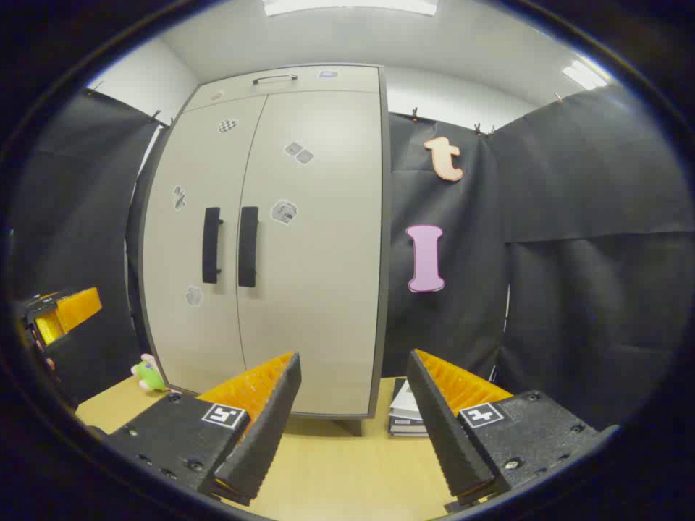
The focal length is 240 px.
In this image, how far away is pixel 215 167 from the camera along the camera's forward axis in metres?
0.37

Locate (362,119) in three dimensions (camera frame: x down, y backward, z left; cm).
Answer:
(-31.6, -38.2, -2.8)

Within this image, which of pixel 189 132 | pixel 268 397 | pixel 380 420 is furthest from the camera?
pixel 380 420

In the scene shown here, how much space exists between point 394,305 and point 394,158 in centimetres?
73.7

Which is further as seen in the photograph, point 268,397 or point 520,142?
point 520,142

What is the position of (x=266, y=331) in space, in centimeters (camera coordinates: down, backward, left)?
(14.7, -39.3, 14.9)

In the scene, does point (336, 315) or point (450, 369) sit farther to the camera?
point (336, 315)

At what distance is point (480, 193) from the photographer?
962 mm

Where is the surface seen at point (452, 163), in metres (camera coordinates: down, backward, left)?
(-0.536, -0.960, -0.505)

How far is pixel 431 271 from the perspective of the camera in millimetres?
918

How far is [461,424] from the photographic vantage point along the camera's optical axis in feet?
0.20

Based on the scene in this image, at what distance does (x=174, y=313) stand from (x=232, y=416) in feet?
1.51

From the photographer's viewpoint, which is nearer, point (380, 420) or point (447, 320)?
point (380, 420)

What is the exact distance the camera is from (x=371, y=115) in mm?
382

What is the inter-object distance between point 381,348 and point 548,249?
2.863ft

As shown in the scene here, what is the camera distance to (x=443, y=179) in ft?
3.13

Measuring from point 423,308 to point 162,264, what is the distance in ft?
3.07

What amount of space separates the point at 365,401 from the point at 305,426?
0.29 metres

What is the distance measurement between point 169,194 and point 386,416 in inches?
34.20

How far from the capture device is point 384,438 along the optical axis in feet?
1.51

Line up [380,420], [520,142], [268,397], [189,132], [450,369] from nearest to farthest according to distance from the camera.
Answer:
[268,397] → [450,369] → [189,132] → [380,420] → [520,142]

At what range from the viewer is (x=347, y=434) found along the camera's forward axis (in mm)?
486

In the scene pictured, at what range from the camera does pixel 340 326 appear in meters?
0.40
